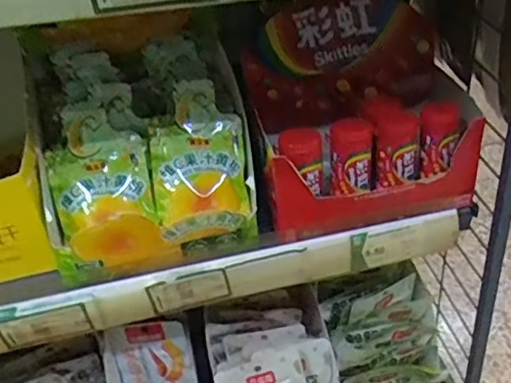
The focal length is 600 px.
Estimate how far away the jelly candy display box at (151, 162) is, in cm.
48.2
